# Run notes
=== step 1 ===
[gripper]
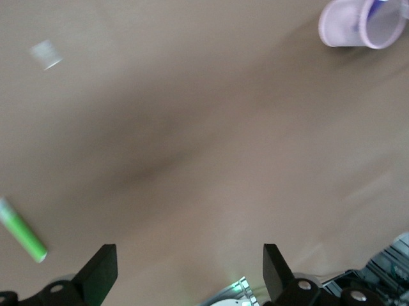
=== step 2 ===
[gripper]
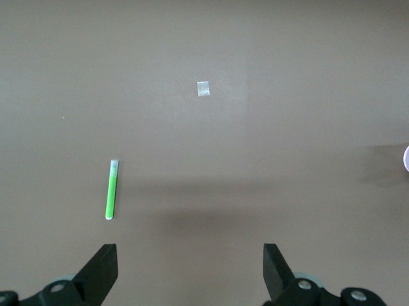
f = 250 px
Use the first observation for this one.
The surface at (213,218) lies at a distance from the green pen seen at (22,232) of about 35 cm.
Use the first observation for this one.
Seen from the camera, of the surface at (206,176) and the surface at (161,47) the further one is the surface at (206,176).
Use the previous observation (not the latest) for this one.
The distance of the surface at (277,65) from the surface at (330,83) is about 14 cm.
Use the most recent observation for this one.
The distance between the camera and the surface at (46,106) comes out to 52 cm.
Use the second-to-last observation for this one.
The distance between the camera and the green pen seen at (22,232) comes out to 41 cm.
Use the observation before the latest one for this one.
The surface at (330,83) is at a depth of 51 cm.
